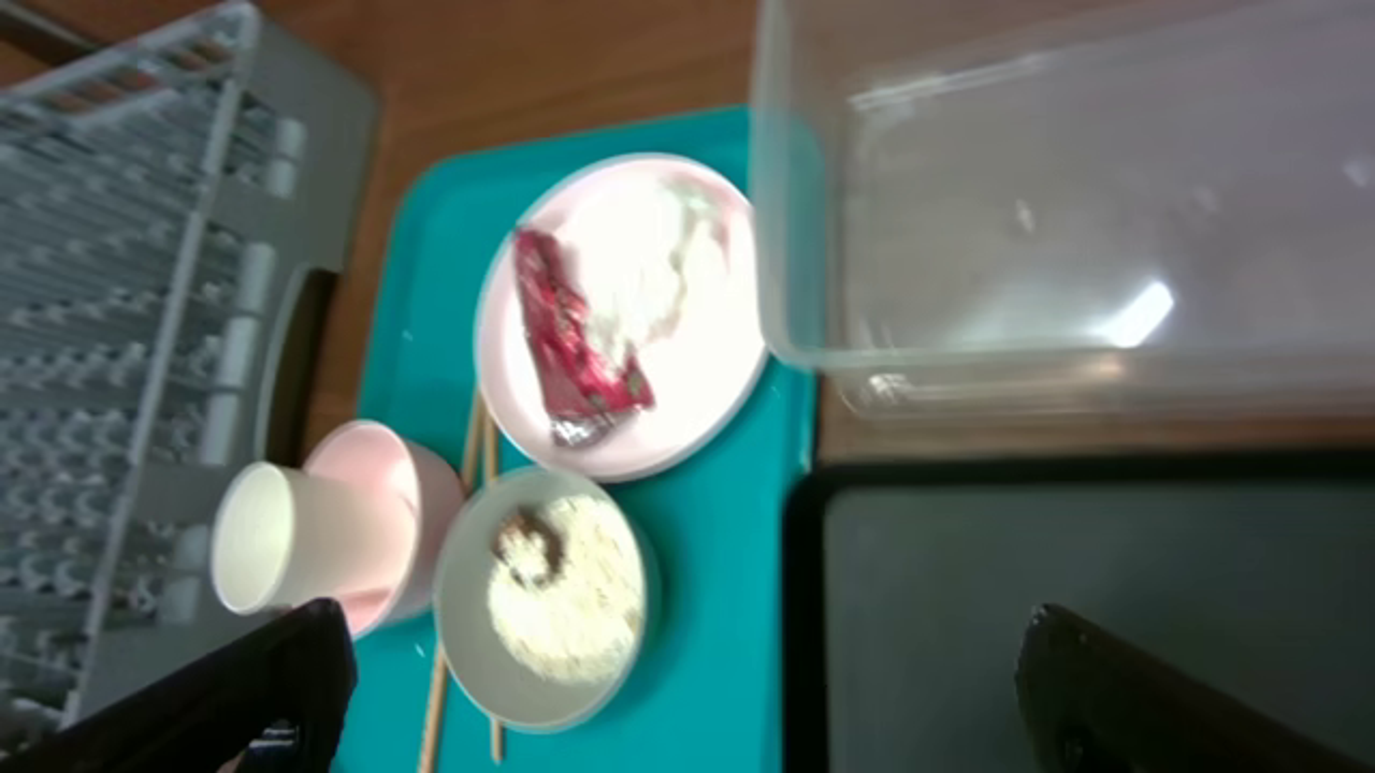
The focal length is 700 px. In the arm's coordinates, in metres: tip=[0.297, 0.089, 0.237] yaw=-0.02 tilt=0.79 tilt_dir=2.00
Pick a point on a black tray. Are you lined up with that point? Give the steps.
Black tray: pixel (946, 580)
Spot straight below the gripper: (899, 594)
Error right in the image ≈ 0.020 m
Error up in the image ≈ 0.006 m
Image right, in the arm's axes = (cos(yaw), sin(yaw)) = (cos(-0.02), sin(-0.02)) = (1.000, -0.020)
Image up, in the arm's axes = (-sin(yaw), cos(yaw)) = (0.020, 1.000)
Move = error right × image right + error up × image up = 0.020 × (1.000, -0.020) + 0.006 × (0.020, 1.000) = (0.020, 0.006) m
Target = tip + move = (0.297, 0.089) + (0.020, 0.006) = (0.317, 0.095) m
Length of the move = √(0.020² + 0.006²) = 0.021 m
Lined up (within 0.02 m)? 0.021 ≥ 0.02, so no
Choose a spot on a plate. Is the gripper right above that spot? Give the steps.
Plate: pixel (699, 366)
Spot straight below the gripper: (899, 594)
Error right in the image ≈ -0.095 m
Error up in the image ≈ 0.116 m
Image right, in the arm's axes = (cos(yaw), sin(yaw)) = (cos(-0.02), sin(-0.02)) = (1.000, -0.020)
Image up, in the arm's axes = (-sin(yaw), cos(yaw)) = (0.020, 1.000)
Move = error right × image right + error up × image up = -0.095 × (1.000, -0.020) + 0.116 × (0.020, 1.000) = (-0.093, 0.118) m
Target = tip + move = (0.297, 0.089) + (-0.093, 0.118) = (0.204, 0.207) m
Length of the move = √((-0.093)² + 0.118²) = 0.150 m
Lined up (within 0.02 m)? 0.150 ≥ 0.02, so no
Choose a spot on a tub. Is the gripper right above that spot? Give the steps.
Tub: pixel (1075, 196)
Spot straight below the gripper: (899, 594)
Error right in the image ≈ 0.090 m
Error up in the image ≈ 0.177 m
Image right, in the arm's axes = (cos(yaw), sin(yaw)) = (cos(-0.02), sin(-0.02)) = (1.000, -0.020)
Image up, in the arm's axes = (-sin(yaw), cos(yaw)) = (0.020, 1.000)
Move = error right × image right + error up × image up = 0.090 × (1.000, -0.020) + 0.177 × (0.020, 1.000) = (0.094, 0.175) m
Target = tip + move = (0.297, 0.089) + (0.094, 0.175) = (0.391, 0.264) m
Length of the move = √(0.094² + 0.175²) = 0.199 m
Lined up (within 0.02 m)? 0.199 ≥ 0.02, so no
